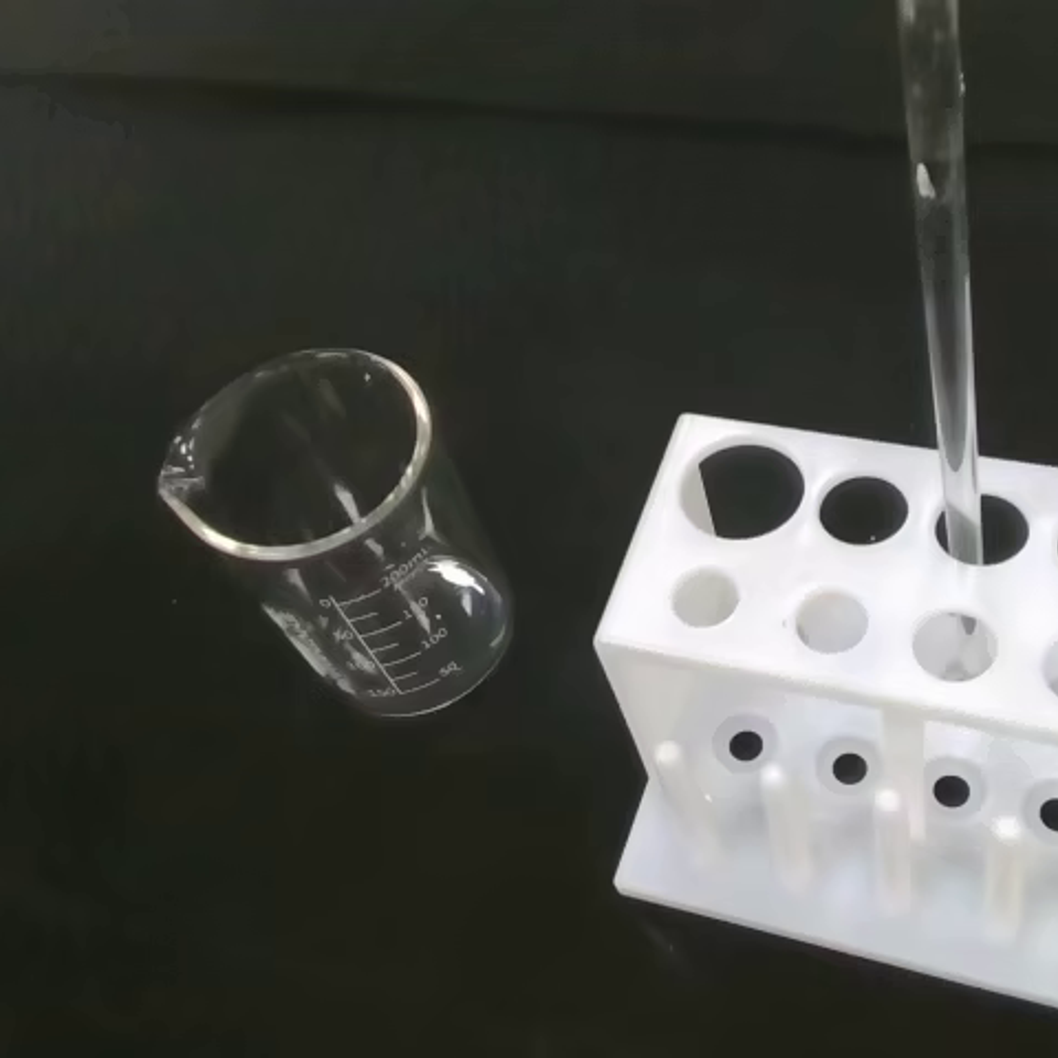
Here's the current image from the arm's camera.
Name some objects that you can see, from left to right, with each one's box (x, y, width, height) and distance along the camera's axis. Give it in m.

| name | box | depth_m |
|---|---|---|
| clear glass beaker | [159, 348, 352, 368] | 0.395 |
| clear glass rod | [899, 0, 84, 564] | 0.198 |

